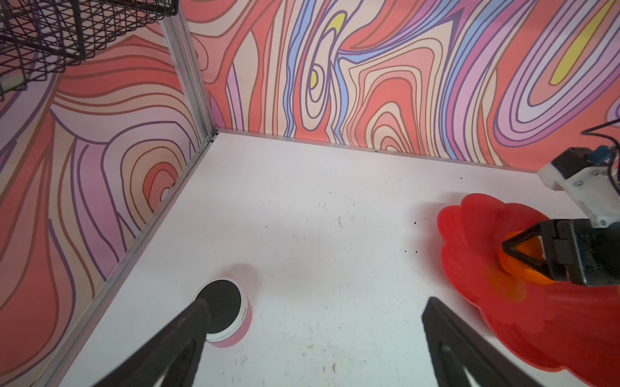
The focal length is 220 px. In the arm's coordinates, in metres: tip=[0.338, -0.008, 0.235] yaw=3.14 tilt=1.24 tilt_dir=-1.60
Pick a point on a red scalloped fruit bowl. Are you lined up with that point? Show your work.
Red scalloped fruit bowl: at (556, 323)
Going straight down, the gripper lands at: (292, 380)
Gap right in the image: about 0.373 m
Gap up in the image: about 0.057 m
Image right, in the arm's axes = (cos(yaw), sin(yaw)) = (cos(3.14), sin(3.14)) = (-1.000, 0.002)
Image up, in the arm's axes = (-sin(yaw), cos(yaw)) = (-0.002, -1.000)
Move = gap right * image right + gap up * image up = 0.373 * (-1.000, 0.002) + 0.057 * (-0.002, -1.000) = (-0.373, -0.056) m
New position = tip + move = (0.338, -0.008) + (-0.373, -0.056) = (-0.035, -0.064) m
Distance to move = sqrt((-0.373)^2 + (-0.056)^2) = 0.377 m
Lined up (within 0.02 m)? 0.377 >= 0.02, so no
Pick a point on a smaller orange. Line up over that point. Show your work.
Smaller orange: at (530, 247)
Going straight down, the gripper lands at: (292, 380)
Gap right in the image: about 0.325 m
Gap up in the image: about 0.127 m
Image right, in the arm's axes = (cos(yaw), sin(yaw)) = (cos(3.14), sin(3.14)) = (-1.000, 0.002)
Image up, in the arm's axes = (-sin(yaw), cos(yaw)) = (-0.002, -1.000)
Move = gap right * image right + gap up * image up = 0.325 * (-1.000, 0.002) + 0.127 * (-0.002, -1.000) = (-0.325, -0.126) m
New position = tip + move = (0.338, -0.008) + (-0.325, -0.126) = (0.013, -0.134) m
Distance to move = sqrt((-0.325)^2 + (-0.126)^2) = 0.349 m
Lined up to begin with (within 0.02 m)? 0.349 >= 0.02, so no
